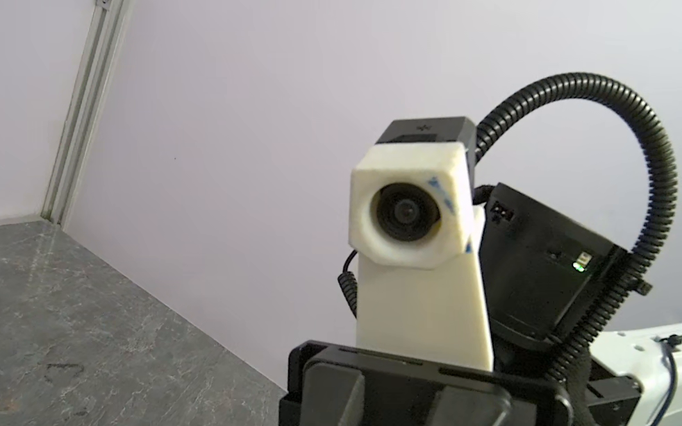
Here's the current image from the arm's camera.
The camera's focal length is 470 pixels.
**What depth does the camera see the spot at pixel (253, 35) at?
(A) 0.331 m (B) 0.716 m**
B

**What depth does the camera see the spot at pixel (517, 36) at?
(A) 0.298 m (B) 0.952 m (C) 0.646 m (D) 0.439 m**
C

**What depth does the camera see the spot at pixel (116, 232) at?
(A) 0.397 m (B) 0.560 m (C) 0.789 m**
C

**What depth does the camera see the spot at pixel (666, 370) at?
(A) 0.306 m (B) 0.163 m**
A

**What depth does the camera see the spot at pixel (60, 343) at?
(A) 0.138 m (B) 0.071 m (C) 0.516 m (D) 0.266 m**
C

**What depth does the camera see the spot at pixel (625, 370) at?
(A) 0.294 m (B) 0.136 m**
A

